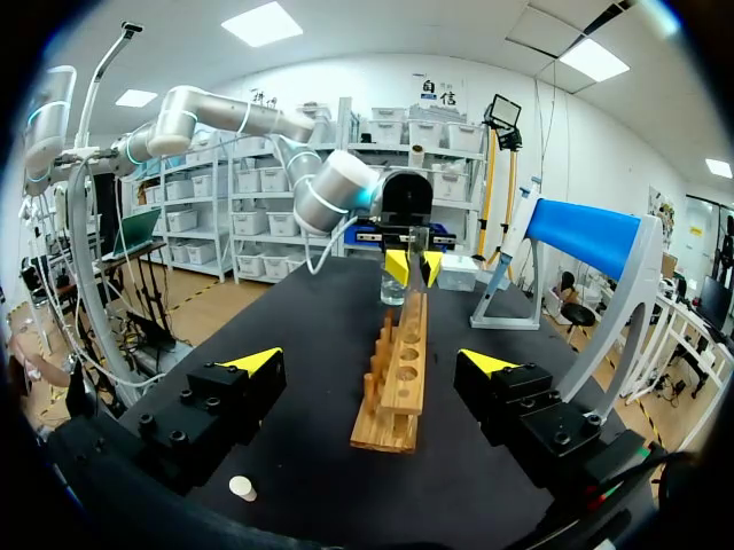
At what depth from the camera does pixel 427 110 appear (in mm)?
2023

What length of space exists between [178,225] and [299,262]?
1874 mm

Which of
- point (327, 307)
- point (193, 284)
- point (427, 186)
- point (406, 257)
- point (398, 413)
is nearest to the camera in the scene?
point (398, 413)

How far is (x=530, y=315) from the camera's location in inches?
19.01

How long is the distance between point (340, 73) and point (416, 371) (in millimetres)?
2900

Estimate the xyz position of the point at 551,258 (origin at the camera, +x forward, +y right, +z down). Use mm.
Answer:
(2241, 2074, -117)

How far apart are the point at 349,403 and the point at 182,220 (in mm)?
3286

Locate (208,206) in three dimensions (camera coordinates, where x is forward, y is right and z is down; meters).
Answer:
(2.682, -2.234, -0.843)

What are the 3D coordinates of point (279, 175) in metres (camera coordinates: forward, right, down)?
(1.958, -0.833, -0.835)

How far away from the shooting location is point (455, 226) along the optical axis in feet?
7.788

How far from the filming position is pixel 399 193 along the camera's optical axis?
1.002ft

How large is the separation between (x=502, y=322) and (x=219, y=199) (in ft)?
9.252

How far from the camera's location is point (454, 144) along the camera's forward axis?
1.662 m

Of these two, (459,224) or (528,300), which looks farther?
(459,224)

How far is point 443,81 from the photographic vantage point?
6.210 feet

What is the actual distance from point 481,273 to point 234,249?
2.379 metres

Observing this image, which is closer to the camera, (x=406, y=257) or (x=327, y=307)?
(x=406, y=257)

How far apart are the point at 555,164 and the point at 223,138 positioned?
3669 millimetres

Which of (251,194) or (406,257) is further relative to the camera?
(251,194)

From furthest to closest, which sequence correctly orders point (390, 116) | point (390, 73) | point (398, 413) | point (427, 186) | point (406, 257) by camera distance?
point (390, 73) → point (390, 116) → point (427, 186) → point (406, 257) → point (398, 413)

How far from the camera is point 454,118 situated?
2001mm

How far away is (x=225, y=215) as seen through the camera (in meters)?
2.617

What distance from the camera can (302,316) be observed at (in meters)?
0.468
